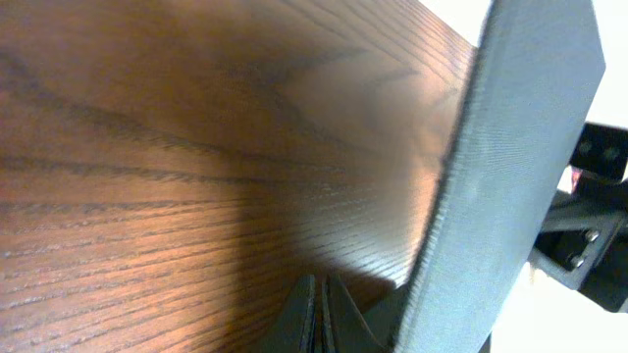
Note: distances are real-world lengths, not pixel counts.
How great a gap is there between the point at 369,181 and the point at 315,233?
6.8cm

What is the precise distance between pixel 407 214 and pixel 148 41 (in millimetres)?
247

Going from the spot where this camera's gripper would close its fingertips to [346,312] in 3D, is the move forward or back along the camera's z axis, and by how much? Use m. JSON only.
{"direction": "back", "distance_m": 0.026}

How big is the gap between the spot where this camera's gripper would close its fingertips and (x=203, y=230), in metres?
0.072

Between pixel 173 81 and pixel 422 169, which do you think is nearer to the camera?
pixel 173 81

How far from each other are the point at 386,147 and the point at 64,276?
0.717 ft

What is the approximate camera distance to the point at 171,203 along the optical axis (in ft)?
0.438

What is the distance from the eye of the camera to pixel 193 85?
138 millimetres

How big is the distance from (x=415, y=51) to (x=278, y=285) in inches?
9.34

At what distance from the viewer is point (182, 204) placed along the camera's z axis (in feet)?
0.450

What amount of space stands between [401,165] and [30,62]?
249 mm

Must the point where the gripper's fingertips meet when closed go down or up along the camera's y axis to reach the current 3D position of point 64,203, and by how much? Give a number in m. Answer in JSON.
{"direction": "up", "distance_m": 0.025}

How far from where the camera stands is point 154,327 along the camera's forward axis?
5.16 inches

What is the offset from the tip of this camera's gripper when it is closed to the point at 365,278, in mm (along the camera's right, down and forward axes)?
(39, 47, 155)

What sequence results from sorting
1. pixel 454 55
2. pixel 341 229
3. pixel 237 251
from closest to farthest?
pixel 237 251 → pixel 341 229 → pixel 454 55

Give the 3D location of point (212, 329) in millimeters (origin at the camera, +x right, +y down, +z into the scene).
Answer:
(-50, 73, 151)

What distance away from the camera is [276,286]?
18.0 cm

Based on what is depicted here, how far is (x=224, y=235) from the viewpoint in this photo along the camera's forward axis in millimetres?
154

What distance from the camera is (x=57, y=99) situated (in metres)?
0.104

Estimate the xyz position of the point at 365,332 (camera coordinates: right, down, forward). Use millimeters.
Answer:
(9, 29, 60)

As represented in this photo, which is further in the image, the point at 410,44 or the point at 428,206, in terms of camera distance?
the point at 428,206

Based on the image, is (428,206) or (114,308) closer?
(114,308)

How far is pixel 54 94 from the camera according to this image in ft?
0.338

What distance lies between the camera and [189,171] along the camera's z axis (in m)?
0.139

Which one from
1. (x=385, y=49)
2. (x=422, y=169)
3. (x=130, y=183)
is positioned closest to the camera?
(x=130, y=183)

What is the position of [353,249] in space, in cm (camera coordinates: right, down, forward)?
(2.7, 5.4, 23.5)

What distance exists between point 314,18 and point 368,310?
217mm
